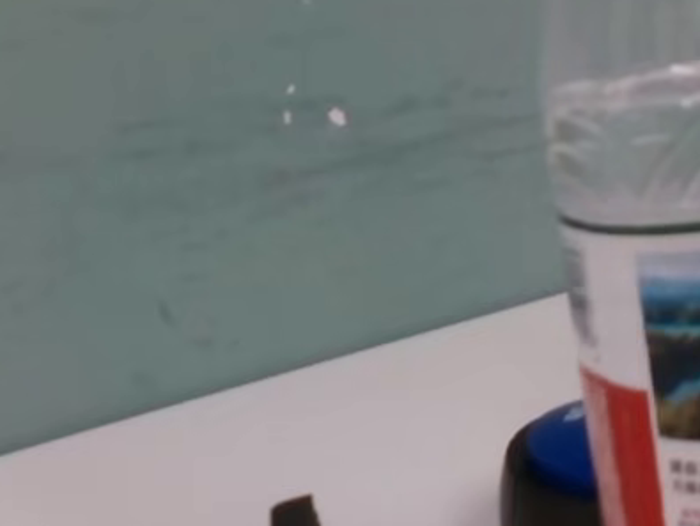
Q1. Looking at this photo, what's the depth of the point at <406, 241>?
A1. In this image, the depth of the point at <406, 241> is roughly 562 millimeters.

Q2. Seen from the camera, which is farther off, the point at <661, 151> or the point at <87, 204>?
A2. Given the point at <661, 151> and the point at <87, 204>, the farther one from the lens is the point at <87, 204>.

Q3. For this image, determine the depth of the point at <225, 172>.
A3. The point at <225, 172> has a depth from the camera of 517 millimeters.

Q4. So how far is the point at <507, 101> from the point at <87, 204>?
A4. Measured point to point, the point at <507, 101> and the point at <87, 204> are 226 millimeters apart.

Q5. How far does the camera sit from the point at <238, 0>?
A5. Looking through the camera, the point at <238, 0> is about 503 millimeters away.

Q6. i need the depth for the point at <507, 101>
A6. The point at <507, 101> lies at roughly 569 millimeters from the camera.

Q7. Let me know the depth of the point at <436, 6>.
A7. The point at <436, 6> lies at roughly 543 millimeters from the camera.

